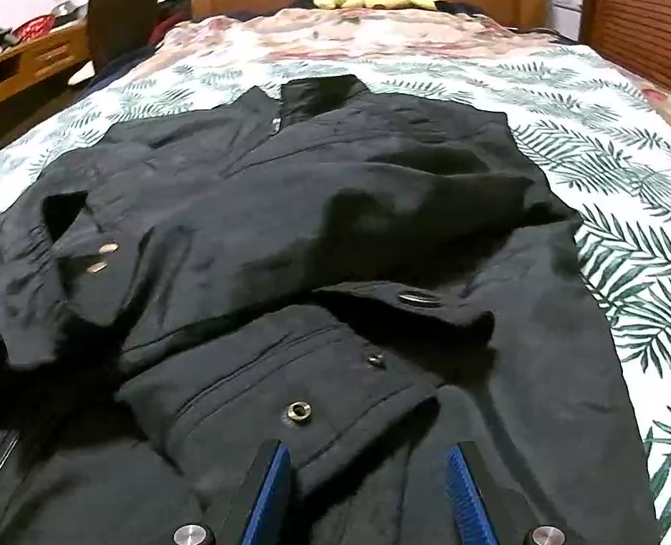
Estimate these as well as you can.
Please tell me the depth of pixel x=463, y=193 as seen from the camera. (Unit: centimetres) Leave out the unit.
22.6
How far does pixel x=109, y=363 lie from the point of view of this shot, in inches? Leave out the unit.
6.4
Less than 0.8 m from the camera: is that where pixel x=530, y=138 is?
Yes.
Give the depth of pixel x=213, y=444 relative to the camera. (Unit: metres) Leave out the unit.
0.132
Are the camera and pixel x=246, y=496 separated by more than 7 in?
No.
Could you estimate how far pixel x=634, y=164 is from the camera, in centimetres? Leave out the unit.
35.5
